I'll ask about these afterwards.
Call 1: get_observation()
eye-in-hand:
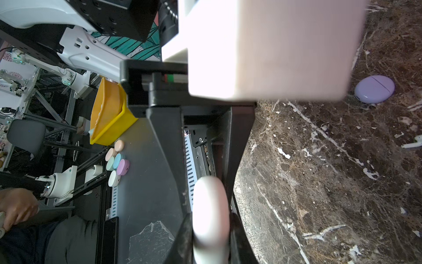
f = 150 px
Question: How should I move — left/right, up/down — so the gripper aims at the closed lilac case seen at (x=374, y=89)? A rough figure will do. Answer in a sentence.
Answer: The move is 30 cm to the right and 4 cm up.

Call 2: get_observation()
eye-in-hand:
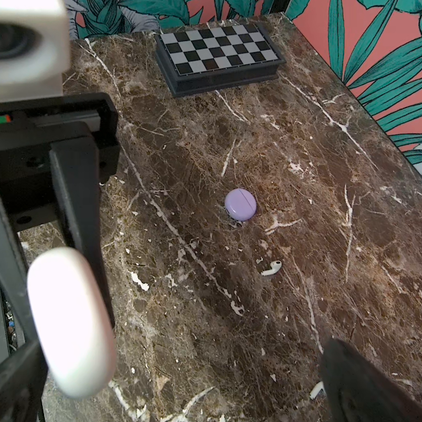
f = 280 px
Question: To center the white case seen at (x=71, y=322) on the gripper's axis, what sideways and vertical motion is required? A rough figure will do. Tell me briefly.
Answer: 3 cm to the left and 2 cm up.

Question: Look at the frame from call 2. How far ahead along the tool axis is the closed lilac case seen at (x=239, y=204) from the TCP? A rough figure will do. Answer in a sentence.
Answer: That'd be 31 cm.

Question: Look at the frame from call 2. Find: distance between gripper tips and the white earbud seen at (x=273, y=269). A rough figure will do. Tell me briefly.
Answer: About 34 cm.

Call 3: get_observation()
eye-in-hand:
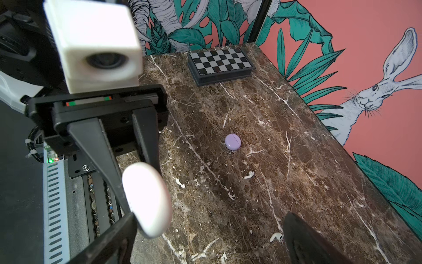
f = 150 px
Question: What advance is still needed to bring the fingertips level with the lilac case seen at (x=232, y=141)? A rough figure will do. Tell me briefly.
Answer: About 32 cm, forward only.

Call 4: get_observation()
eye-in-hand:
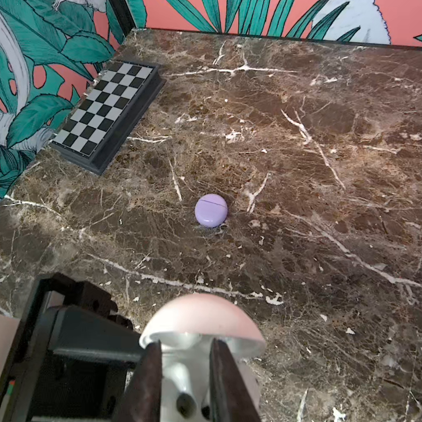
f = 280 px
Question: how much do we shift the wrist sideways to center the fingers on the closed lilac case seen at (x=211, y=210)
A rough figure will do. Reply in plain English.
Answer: Roughly 5 cm to the right for the closed lilac case seen at (x=211, y=210).

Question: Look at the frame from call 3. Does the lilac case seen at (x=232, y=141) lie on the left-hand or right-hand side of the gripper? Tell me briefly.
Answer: From what I can see, right.

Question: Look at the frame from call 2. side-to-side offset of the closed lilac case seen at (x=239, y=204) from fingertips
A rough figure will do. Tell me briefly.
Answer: Best guess: 9 cm to the right.

